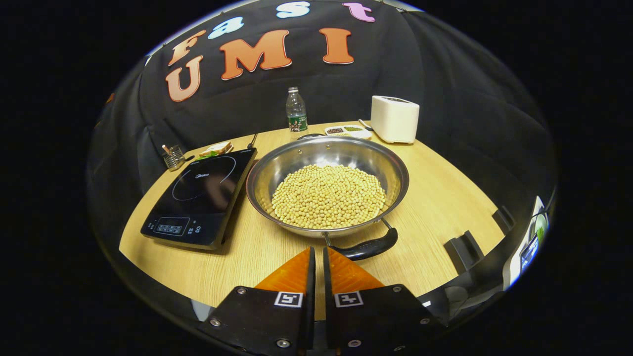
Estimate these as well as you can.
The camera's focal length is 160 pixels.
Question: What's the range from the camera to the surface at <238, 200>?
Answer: It's 307 mm away.

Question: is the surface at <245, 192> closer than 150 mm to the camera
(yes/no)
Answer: No.

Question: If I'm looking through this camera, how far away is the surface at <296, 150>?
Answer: Estimated at 333 mm.

